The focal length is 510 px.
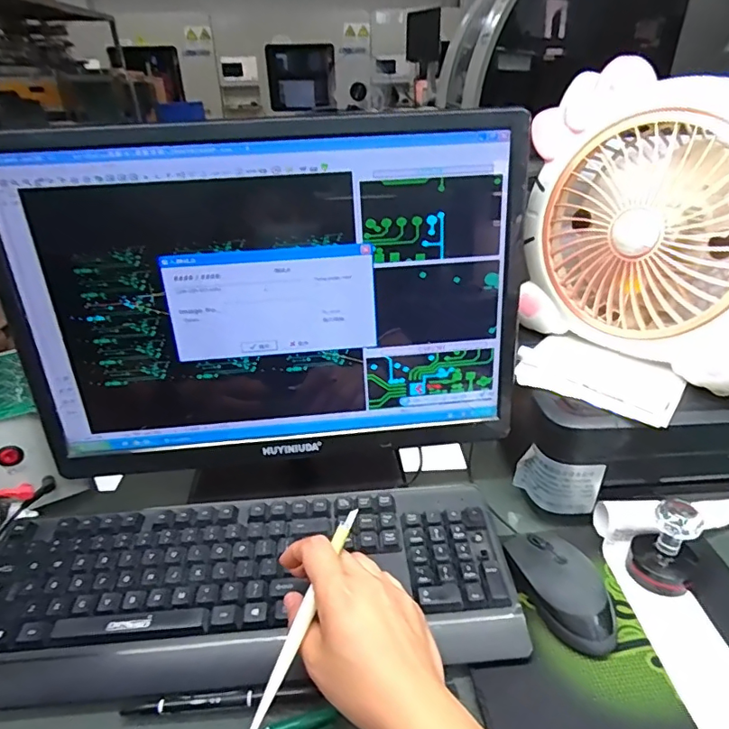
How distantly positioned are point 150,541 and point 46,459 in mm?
164

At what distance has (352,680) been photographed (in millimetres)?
283

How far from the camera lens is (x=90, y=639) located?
378mm

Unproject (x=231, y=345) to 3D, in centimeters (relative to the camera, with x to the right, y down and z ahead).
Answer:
(-11.9, -1.7, 46.4)

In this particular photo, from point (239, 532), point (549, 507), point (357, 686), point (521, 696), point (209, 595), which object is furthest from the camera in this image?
point (549, 507)

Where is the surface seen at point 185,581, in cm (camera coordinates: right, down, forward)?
(-14.7, 17.9, 41.8)

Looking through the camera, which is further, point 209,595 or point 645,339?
point 645,339

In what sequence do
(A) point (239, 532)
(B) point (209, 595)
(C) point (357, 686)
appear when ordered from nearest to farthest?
(C) point (357, 686) → (B) point (209, 595) → (A) point (239, 532)

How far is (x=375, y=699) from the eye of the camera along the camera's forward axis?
0.895 ft

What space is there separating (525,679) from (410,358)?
0.906 ft

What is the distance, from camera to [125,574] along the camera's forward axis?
0.422 m

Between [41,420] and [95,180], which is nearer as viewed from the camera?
[95,180]

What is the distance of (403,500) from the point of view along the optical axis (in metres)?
0.483

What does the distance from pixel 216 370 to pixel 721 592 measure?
0.486m

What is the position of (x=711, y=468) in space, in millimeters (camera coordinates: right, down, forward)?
(335, 101, 486)

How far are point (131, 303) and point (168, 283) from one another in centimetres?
3.8

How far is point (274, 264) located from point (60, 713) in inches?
14.60

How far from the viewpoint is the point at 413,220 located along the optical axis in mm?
439

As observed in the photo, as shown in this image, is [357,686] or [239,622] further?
[239,622]

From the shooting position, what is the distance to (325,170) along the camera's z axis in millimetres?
423

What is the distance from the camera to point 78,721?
35.6cm

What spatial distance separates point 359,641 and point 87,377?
342mm

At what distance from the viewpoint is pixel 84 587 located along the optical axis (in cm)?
41.6
